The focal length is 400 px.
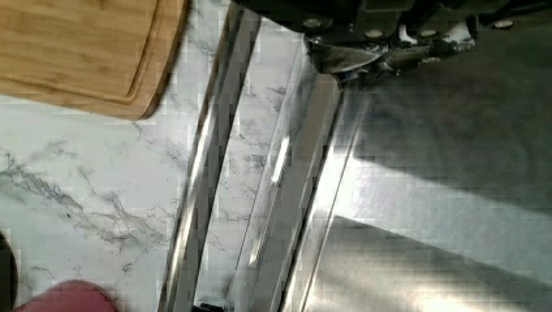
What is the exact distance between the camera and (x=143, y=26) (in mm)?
386

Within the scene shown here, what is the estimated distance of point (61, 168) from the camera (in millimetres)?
423

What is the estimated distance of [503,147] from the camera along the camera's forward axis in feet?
0.661

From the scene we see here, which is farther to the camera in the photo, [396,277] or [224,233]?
[224,233]

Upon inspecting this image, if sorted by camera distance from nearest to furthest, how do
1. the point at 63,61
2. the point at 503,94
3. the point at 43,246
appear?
1. the point at 503,94
2. the point at 63,61
3. the point at 43,246

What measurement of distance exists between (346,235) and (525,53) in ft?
0.414

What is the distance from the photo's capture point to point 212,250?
425 millimetres

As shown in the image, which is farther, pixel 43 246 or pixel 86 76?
pixel 43 246

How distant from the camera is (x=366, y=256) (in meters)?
0.209

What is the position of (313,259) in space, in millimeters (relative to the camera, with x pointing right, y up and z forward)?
(16, -56, 210)

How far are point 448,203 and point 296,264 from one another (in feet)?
0.277

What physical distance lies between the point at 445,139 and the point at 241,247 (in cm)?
27.5

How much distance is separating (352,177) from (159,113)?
26.8 centimetres

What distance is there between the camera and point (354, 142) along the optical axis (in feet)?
0.675

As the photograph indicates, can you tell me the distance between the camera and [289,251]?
8.29 inches

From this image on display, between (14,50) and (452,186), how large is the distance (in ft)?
1.355

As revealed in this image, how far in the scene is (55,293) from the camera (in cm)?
40.6

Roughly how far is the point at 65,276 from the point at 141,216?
10.8 cm

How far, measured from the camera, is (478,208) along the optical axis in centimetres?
20.4

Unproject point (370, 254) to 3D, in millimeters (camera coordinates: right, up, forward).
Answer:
(46, -53, 209)

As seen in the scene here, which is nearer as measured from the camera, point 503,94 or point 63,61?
point 503,94

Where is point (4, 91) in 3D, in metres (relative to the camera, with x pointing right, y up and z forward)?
(-0.276, 0.060, 0.399)

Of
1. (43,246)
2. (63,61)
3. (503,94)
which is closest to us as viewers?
(503,94)
